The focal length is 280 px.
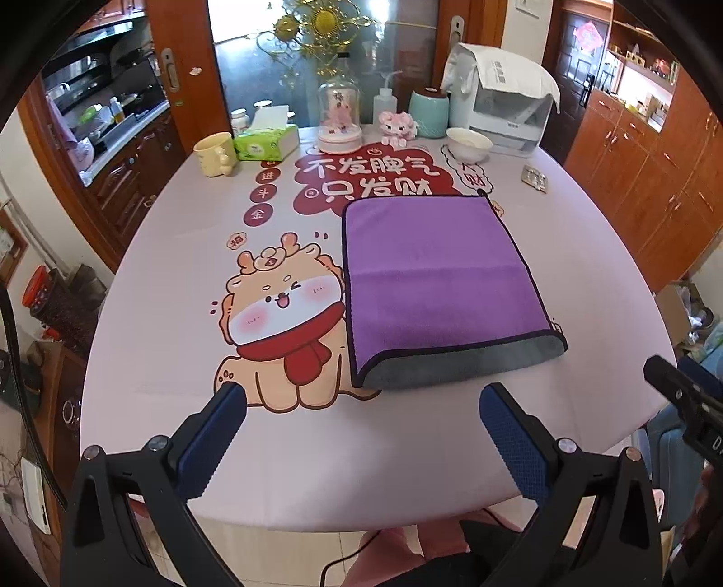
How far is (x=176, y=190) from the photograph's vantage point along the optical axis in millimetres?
530

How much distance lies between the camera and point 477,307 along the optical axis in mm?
353

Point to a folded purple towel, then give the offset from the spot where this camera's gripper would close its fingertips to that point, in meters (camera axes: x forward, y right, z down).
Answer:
(434, 280), offset (0.245, 0.104, -0.071)

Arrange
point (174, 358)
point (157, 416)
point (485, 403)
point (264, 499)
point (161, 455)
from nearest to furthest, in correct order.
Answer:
1. point (161, 455)
2. point (485, 403)
3. point (264, 499)
4. point (157, 416)
5. point (174, 358)

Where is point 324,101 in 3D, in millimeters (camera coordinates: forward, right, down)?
(491, -78, -452)

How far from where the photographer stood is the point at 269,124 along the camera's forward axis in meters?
0.53

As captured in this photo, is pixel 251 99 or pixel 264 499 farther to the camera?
pixel 251 99

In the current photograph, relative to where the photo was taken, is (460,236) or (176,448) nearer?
(176,448)

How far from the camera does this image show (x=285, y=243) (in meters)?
0.42

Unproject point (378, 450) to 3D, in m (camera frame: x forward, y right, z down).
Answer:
(0.265, 0.020, 0.153)

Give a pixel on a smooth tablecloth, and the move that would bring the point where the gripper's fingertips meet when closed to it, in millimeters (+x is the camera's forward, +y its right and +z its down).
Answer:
(587, 316), offset (219, 383, -17)

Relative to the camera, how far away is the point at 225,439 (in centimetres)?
8.7

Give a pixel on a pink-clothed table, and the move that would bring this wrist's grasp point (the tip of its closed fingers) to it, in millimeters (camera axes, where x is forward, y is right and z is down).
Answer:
(406, 451), offset (133, 51, 120)

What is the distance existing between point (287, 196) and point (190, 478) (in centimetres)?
50.5

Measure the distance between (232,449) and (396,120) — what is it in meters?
0.71

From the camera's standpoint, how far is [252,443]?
265mm

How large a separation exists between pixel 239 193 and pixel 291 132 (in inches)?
7.99

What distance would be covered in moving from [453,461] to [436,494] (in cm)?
4.1

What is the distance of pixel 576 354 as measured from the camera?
1.035 ft

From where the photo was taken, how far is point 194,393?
29.1cm
